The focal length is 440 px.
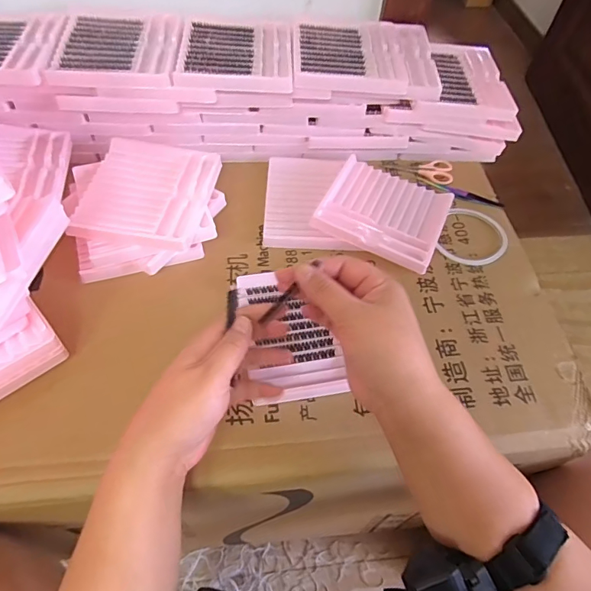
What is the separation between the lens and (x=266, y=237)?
0.531m

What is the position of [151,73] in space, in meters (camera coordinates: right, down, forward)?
(-0.159, -0.245, 0.489)

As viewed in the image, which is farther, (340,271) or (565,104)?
(565,104)

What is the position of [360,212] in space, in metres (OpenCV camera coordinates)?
(0.077, -0.099, 0.529)

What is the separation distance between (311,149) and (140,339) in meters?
0.330

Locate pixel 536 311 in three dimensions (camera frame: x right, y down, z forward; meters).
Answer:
(0.261, 0.018, 0.479)

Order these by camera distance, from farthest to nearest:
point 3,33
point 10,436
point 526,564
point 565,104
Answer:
point 565,104 → point 3,33 → point 10,436 → point 526,564

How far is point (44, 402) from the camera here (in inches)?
15.60

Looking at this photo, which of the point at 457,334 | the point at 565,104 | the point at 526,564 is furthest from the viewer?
the point at 565,104

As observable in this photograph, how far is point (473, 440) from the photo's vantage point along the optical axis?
30.2 centimetres

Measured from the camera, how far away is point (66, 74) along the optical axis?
478mm

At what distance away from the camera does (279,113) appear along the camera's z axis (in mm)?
552

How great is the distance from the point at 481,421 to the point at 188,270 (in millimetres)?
340

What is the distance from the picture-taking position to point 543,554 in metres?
0.281

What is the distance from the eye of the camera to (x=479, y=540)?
291 mm

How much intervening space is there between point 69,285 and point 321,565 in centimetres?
66.5

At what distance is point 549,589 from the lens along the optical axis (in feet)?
0.914

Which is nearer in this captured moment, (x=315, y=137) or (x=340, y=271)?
(x=340, y=271)

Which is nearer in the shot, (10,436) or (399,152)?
(10,436)

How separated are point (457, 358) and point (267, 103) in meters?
0.366

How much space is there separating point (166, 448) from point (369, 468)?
190mm

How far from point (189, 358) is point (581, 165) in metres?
1.719

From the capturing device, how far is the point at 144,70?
49.5 centimetres
